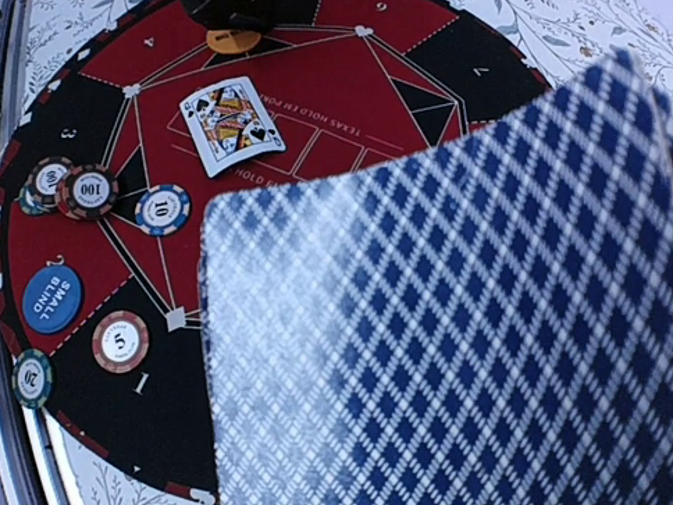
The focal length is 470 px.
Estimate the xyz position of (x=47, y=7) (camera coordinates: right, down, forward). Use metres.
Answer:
(-0.331, -0.273, 0.419)

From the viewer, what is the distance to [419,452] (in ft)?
0.158

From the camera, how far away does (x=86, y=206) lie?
0.963 ft

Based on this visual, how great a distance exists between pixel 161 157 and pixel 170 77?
0.278 ft

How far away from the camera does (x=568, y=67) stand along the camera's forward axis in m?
0.388

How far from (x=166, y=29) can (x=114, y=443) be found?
35.0 centimetres

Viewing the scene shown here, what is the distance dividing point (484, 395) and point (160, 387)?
256 mm

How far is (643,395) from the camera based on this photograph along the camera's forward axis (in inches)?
1.51

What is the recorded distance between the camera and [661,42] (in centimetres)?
42.5

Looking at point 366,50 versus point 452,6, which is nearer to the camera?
point 366,50

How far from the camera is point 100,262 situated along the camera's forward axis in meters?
0.294

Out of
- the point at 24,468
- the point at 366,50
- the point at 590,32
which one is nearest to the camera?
the point at 24,468

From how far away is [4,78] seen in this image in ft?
1.246

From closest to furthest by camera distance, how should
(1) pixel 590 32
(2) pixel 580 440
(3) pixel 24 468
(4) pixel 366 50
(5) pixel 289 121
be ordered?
(2) pixel 580 440, (3) pixel 24 468, (5) pixel 289 121, (4) pixel 366 50, (1) pixel 590 32

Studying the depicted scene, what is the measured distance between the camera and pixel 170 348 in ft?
0.895

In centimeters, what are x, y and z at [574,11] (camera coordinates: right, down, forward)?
(26.0, -26.9, 43.1)

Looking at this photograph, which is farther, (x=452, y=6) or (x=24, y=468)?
(x=452, y=6)

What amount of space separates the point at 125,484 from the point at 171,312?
0.363ft

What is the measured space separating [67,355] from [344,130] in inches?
9.79

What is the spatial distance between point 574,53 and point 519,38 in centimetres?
6.0

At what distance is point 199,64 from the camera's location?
14.56 inches

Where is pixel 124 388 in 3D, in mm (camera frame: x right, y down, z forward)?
(-130, 82, 261)

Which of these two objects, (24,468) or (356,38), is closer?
(24,468)
